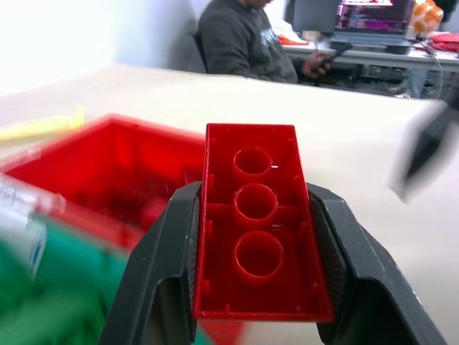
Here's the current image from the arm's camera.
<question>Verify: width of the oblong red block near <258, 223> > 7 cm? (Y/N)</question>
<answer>N</answer>
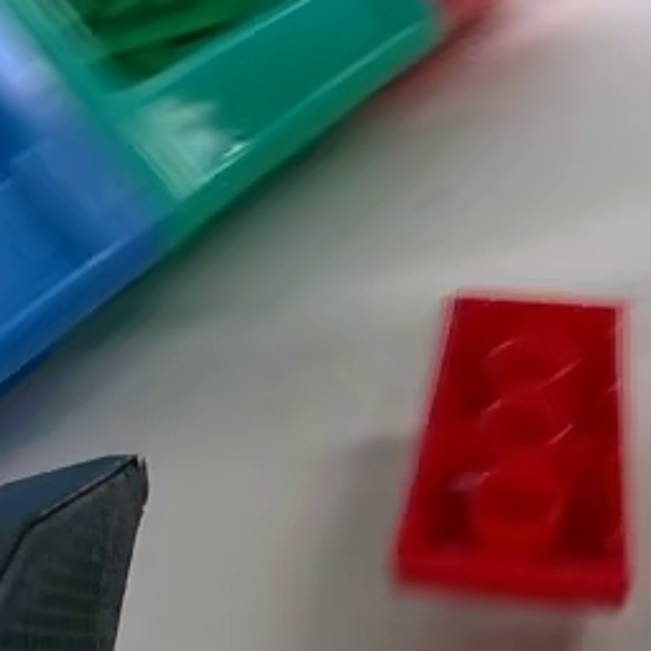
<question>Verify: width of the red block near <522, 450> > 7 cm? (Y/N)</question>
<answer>N</answer>
